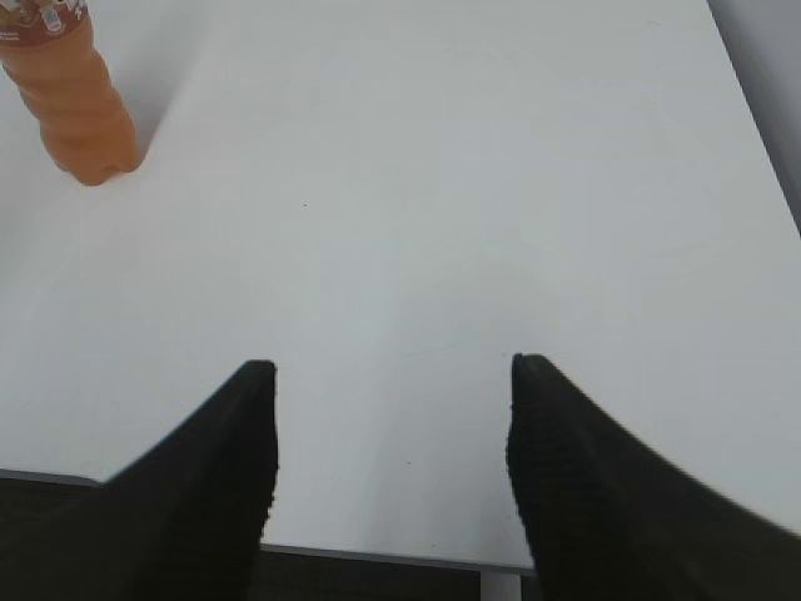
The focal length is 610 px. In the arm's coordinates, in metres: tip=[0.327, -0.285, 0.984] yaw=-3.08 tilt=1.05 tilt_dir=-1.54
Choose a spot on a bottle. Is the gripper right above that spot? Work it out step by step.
Bottle: pixel (51, 59)
Going straight down, the gripper lands at: (365, 597)
Offset right in the image ≈ -0.197 m
Offset up in the image ≈ 0.279 m
Image right, in the arm's axes = (cos(yaw), sin(yaw)) = (cos(-3.08), sin(-3.08)) = (-0.998, -0.062)
Image up, in the arm's axes = (-sin(yaw), cos(yaw)) = (0.062, -0.998)
Move = offset right × image right + offset up × image up = -0.197 × (-0.998, -0.062) + 0.279 × (0.062, -0.998) = (0.214, -0.266) m
Goal = tip + move = (0.327, -0.285) + (0.214, -0.266) = (0.541, -0.551) m
Length of the move = √(0.214² + (-0.266)²) = 0.341 m
Lined up (within 0.02 m)? 0.341 ≥ 0.02, so no
